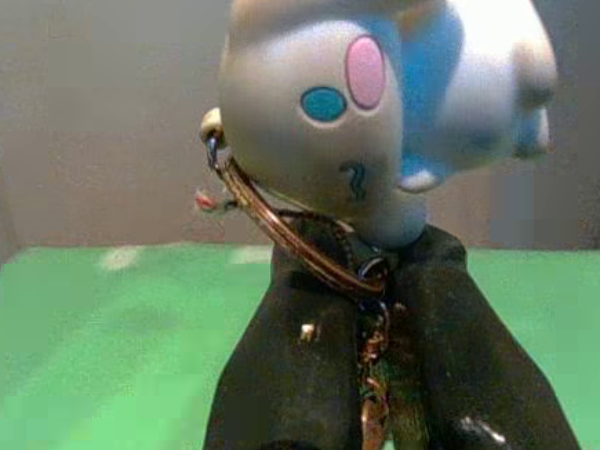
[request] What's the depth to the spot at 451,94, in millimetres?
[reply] 79
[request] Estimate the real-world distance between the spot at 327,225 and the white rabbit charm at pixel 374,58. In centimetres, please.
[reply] 2.5
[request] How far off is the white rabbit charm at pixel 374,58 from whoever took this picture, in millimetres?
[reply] 71
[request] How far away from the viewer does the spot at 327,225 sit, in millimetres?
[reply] 82
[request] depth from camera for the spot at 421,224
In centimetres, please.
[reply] 8.8
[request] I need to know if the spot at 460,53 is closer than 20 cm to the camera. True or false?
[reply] true
